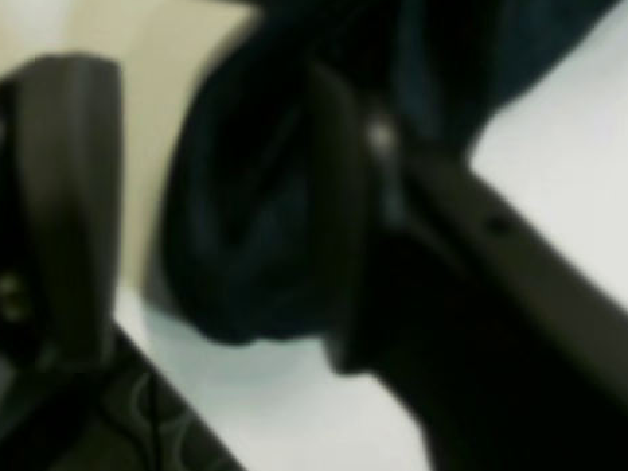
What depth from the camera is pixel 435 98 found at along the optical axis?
0.561ft

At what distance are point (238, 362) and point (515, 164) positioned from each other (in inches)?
3.12

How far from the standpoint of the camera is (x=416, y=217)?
0.08m

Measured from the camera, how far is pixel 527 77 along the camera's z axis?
17.5 centimetres

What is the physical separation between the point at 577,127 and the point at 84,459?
77.5cm

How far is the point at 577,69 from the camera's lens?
181 mm

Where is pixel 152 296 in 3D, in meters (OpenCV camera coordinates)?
(-0.038, 0.014, 0.169)

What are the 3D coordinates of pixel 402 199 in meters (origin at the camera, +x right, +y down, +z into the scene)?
(0.010, -0.004, 0.086)

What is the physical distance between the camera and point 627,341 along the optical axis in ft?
0.22

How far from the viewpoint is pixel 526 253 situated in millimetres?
77

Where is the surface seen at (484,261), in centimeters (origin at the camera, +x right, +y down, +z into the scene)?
(1.6, 0.2, 7.6)

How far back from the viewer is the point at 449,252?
0.08 metres

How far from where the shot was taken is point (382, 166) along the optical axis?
0.09 m

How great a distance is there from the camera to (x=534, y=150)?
0.18 meters
